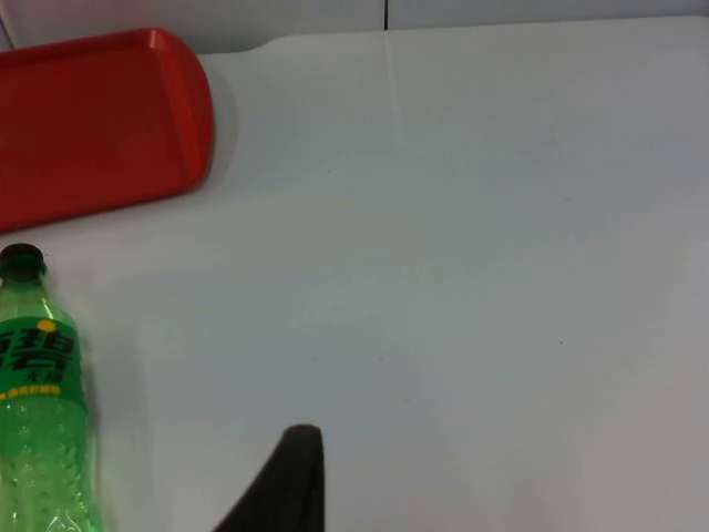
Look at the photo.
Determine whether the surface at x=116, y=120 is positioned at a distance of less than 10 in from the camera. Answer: No
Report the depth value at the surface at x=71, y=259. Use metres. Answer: 0.530 m, roughly.
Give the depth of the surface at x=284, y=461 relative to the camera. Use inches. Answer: 3.9 in from the camera.
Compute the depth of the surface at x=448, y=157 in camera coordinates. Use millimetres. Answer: 602 mm.
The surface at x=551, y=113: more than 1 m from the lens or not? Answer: No
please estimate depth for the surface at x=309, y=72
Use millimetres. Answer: Somewhere near 691 mm.
